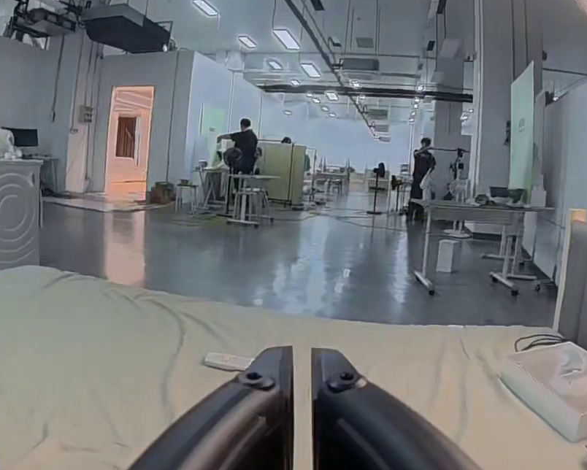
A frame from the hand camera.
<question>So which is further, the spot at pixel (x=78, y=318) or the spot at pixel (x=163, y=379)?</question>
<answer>spot at pixel (x=78, y=318)</answer>
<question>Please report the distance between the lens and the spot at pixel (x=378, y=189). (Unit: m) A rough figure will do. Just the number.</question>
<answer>6.9</answer>
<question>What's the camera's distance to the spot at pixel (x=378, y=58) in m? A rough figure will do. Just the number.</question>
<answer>7.3</answer>
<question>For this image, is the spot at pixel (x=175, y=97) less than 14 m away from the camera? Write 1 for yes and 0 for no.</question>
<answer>1</answer>
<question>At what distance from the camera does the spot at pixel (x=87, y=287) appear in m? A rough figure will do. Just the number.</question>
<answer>1.3</answer>
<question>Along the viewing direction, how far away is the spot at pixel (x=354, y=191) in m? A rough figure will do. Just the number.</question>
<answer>7.2</answer>
